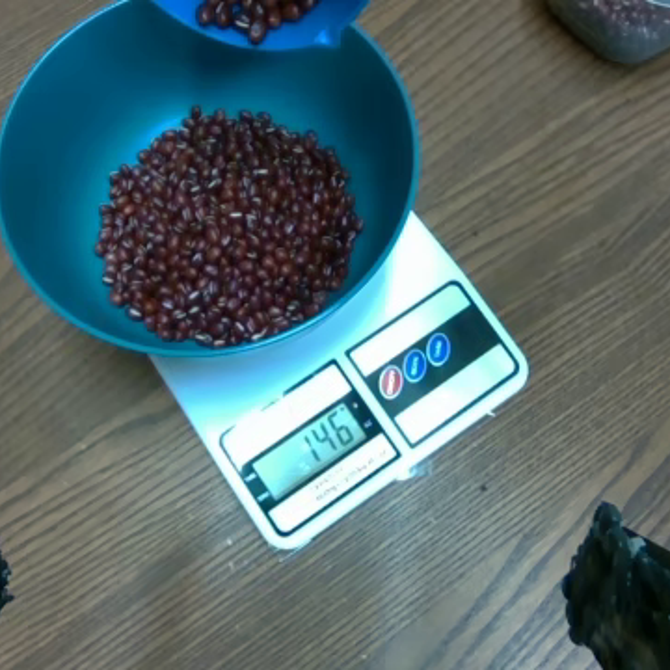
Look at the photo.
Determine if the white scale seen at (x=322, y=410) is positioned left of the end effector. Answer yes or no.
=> no
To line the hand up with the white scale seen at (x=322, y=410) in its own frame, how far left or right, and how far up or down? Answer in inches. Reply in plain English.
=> The sideways and vertical offset from the gripper's axis to the white scale seen at (x=322, y=410) is 0.5 in right and 3.4 in down.
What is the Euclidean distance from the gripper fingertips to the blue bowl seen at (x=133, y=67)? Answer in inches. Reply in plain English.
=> Right now, the blue bowl seen at (x=133, y=67) is 10.2 in from the gripper tips.
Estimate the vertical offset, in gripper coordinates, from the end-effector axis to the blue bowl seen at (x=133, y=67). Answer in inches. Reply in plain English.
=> In the tool frame, the vertical correction needed to align with the blue bowl seen at (x=133, y=67) is 2.4 in up.
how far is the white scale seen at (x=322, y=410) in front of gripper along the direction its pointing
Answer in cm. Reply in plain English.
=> Along the tool axis, the white scale seen at (x=322, y=410) sits beyond the tool tip by 17.5 cm.
